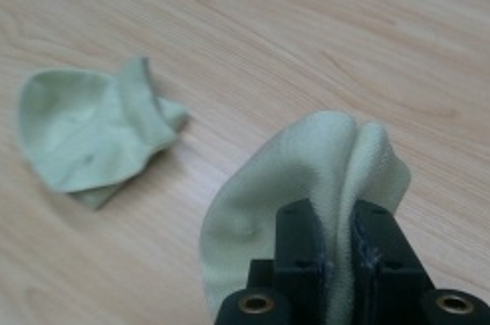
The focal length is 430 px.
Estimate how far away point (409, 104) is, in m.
0.268
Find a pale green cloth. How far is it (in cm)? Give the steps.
Position in the image: (96, 119)
Edges: (33, 165), (149, 76)
Span in pixels = √((149 - 33)² + (165 - 76)²) = 146 px
Real span ≈ 8.1 cm
Depth = focal length · real span / span in pixels = 430 · 8.1 / 146 = 23.9 cm
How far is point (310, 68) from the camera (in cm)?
28.7
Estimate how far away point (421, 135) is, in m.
0.254
